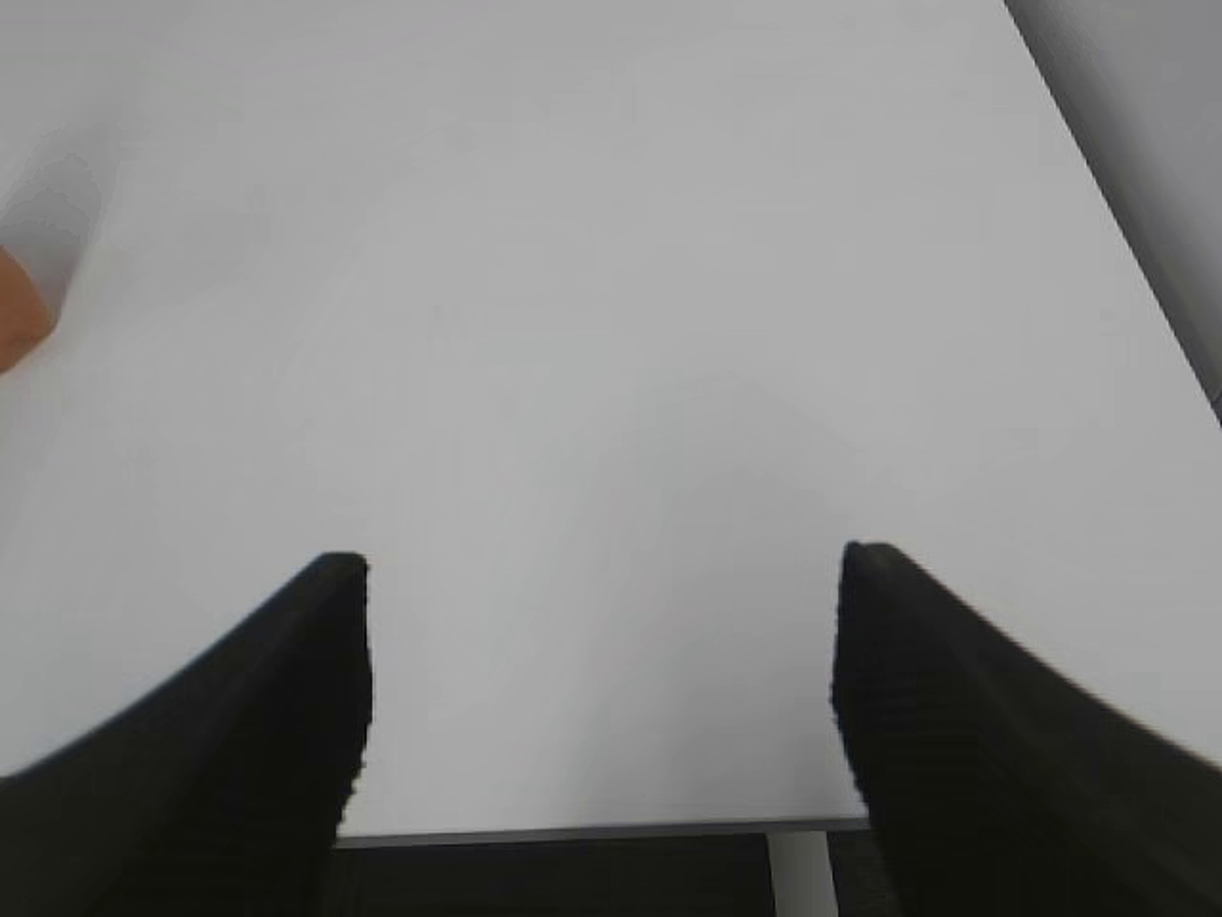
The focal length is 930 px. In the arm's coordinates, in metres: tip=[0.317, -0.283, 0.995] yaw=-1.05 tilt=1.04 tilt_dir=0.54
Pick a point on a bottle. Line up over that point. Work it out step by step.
Bottle: at (16, 308)
Spot straight below the gripper: (627, 908)
Gap right in the image ≈ -0.270 m
Gap up in the image ≈ 0.246 m
Image right, in the arm's axes = (cos(yaw), sin(yaw)) = (cos(-1.05), sin(-1.05)) = (0.498, -0.867)
Image up, in the arm's axes = (-sin(yaw), cos(yaw)) = (0.867, 0.498)
Move = gap right · image right + gap up · image up = -0.270 · (0.498, -0.867) + 0.246 · (0.867, 0.498) = (0.079, 0.357) m
New position = tip + move = (0.317, -0.283) + (0.079, 0.357) = (0.396, 0.074) m
Length of the move = √(0.079² + 0.357²) = 0.366 m
Lined up to begin with (within 0.02 m)? 0.366 ≥ 0.02, so no
